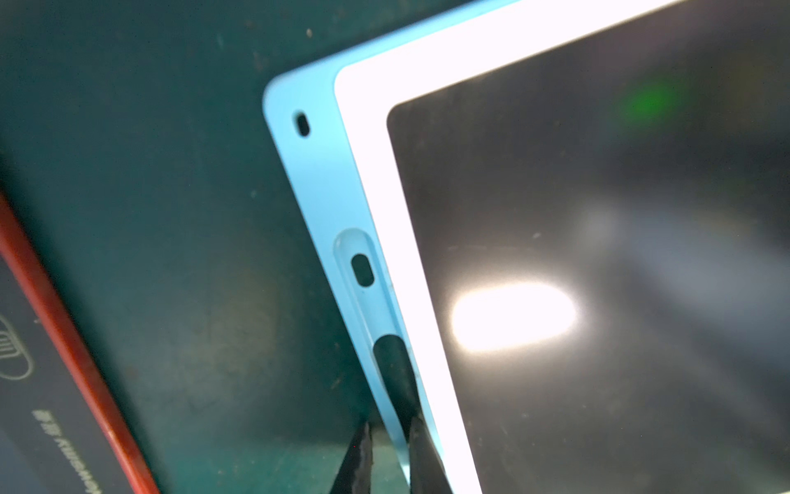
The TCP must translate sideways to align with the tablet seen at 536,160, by 35 mm to the right.
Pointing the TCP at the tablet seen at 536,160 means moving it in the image up.
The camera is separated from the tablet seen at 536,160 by 67 mm.
